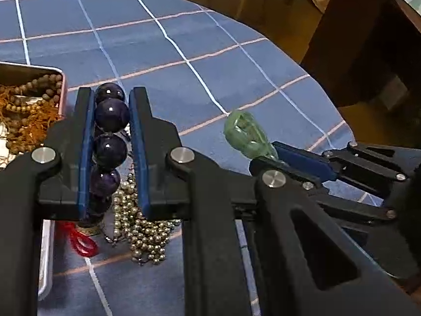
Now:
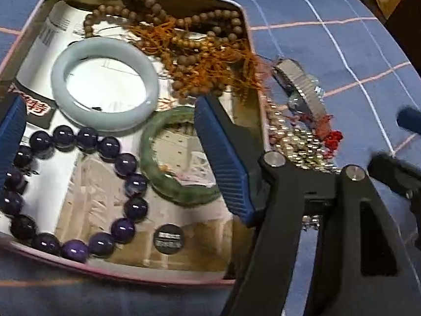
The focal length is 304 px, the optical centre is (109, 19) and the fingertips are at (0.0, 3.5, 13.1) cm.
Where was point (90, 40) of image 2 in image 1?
out of view
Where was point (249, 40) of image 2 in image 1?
[62, 101]
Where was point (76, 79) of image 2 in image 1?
out of view
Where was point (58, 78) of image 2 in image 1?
out of view
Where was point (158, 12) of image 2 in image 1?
out of view
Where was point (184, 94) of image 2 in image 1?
[13, 151]
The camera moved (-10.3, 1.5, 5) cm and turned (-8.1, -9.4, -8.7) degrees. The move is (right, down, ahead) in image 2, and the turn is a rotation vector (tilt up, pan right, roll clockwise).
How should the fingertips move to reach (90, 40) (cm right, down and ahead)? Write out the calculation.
Same point in image 1: out of view, so can't triangulate
Estimated depth ≈ 21.6 cm
Right of the camera = (x - centre x) · depth / focal length = (90 - 109) · 21.6 / 304 = -1.4 cm
Down from the camera = (y - centre y) · depth / focal length = (40 - 19) · 21.6 / 304 = 1.5 cm
From the fingertips = (right, down, depth) - fingertips = (-1.4, 1.5, 21.6) - (0.0, 3.5, 13.1) = (-1.4, -2.0, 8.5) cm
Between the fingers? no
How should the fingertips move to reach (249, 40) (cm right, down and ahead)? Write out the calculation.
Same point in image 1: (62, 101)
Lens distortion: too large to triangulate
Estimated depth ≈ 19.4 cm
Right of the camera ≈ 9.7 cm
Down from the camera ≈ 1.4 cm
From the fingertips = (right, down, depth) - fingertips = (9.7, 1.4, 19.4) - (0.0, 3.5, 13.1) = (9.7, -2.1, 6.3) cm
Between the fingers? no
